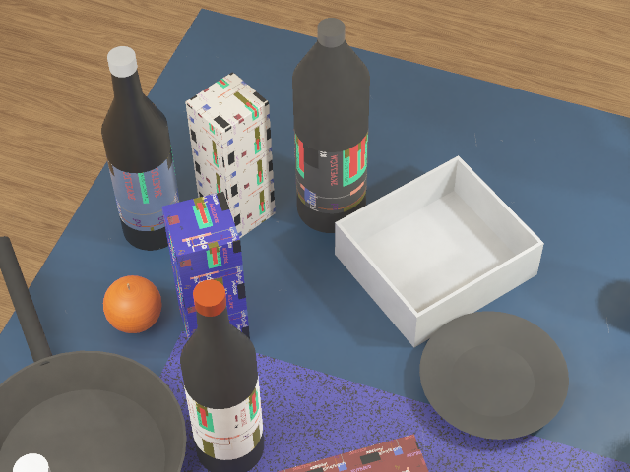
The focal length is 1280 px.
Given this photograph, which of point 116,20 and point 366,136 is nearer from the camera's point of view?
point 366,136

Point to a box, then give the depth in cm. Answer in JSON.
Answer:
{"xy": [233, 149], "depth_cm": 146.8}

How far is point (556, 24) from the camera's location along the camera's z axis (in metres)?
2.69

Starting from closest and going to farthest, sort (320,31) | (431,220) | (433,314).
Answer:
(320,31) < (433,314) < (431,220)

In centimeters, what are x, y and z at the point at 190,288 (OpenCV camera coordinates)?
(-13.5, 5.7, 138.5)

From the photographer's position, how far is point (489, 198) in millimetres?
1565

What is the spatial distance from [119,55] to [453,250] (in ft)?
1.58

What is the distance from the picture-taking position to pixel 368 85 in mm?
1436

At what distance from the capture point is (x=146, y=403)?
1446 mm

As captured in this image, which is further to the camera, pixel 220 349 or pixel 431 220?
pixel 431 220

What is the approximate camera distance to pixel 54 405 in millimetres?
1454

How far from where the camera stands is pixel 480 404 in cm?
144.9

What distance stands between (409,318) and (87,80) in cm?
134.1

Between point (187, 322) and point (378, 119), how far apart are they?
1.449ft

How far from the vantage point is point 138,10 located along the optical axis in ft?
8.96

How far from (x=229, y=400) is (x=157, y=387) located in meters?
0.18

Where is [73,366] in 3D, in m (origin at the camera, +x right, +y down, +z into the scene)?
(-0.275, 0.148, 1.453)

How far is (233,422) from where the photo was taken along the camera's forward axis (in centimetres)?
130.9
